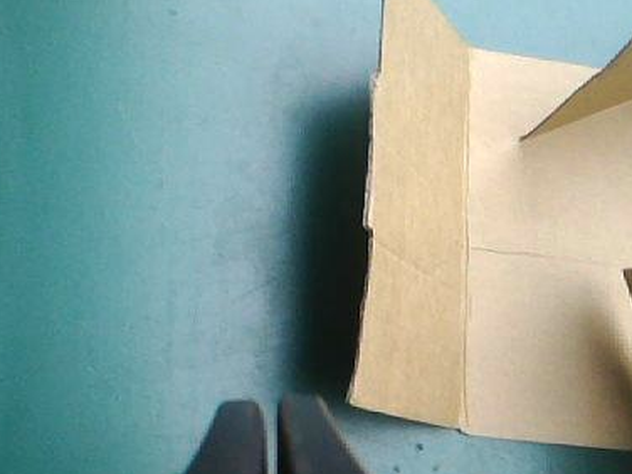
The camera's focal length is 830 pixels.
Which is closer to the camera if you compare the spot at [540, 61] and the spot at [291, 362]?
The spot at [291, 362]

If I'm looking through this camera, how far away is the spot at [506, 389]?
368 mm

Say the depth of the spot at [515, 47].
415 mm

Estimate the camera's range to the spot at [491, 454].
364 mm

